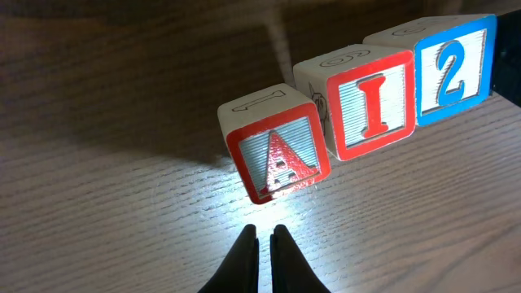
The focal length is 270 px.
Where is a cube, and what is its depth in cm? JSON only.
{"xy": [269, 120], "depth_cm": 7.8}
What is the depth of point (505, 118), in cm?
14.2
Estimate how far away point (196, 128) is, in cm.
10.5
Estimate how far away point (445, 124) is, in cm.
13.4
